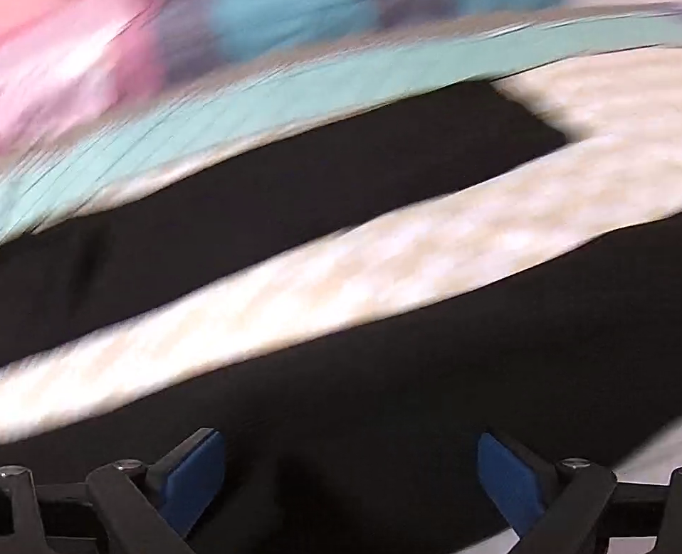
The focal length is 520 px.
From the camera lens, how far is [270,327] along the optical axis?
0.243m

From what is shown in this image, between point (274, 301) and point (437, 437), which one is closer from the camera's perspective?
point (437, 437)

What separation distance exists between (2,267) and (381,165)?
0.906 feet

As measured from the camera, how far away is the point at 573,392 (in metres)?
0.192

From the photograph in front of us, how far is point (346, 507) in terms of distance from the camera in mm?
178

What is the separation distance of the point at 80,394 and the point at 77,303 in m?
0.079

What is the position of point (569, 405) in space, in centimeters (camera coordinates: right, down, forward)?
(8.8, 4.9, 18.9)

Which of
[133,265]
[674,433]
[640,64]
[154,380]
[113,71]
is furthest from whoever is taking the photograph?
[113,71]

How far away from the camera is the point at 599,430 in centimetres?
17.8

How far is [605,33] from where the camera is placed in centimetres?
43.1

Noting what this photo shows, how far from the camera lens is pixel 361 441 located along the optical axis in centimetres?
19.5

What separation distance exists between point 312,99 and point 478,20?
220mm

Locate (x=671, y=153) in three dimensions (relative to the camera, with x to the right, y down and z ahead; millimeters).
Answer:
(212, -83, 291)

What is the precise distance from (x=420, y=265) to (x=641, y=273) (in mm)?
109

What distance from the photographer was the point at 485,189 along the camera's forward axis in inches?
11.61

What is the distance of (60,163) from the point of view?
0.409 m

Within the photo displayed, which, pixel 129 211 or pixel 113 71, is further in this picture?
pixel 113 71

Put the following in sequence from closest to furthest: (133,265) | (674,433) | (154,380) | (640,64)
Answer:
(674,433) < (154,380) < (133,265) < (640,64)

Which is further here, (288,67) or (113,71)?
(113,71)

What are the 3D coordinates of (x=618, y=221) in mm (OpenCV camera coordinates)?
(147, -31, 256)

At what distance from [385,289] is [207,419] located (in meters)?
0.101

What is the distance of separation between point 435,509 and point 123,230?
260 mm

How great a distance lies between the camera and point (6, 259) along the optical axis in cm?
33.4
